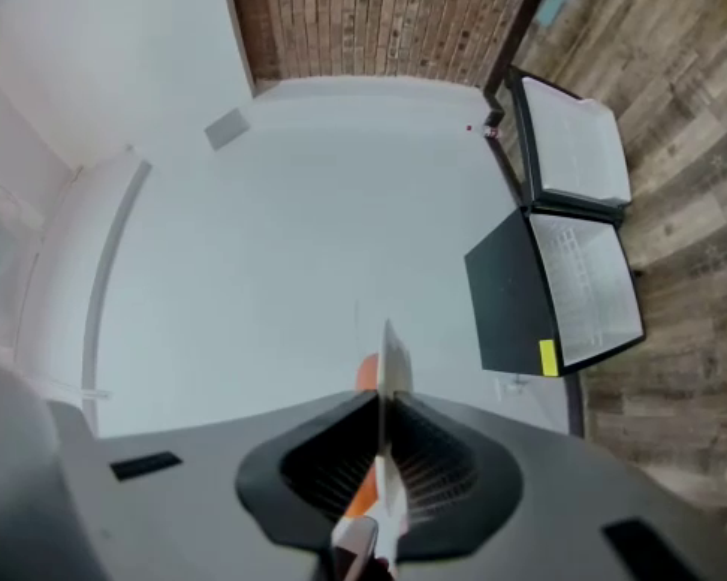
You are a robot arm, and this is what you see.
closer: pixel (219, 303) or pixel (471, 135) ... pixel (219, 303)
closer: pixel (412, 96) or pixel (474, 369) ... pixel (474, 369)
closer: pixel (467, 241) or pixel (406, 150) ... pixel (467, 241)
3D distance between pixel (471, 135) and pixel (412, 96) ... 41.0 cm
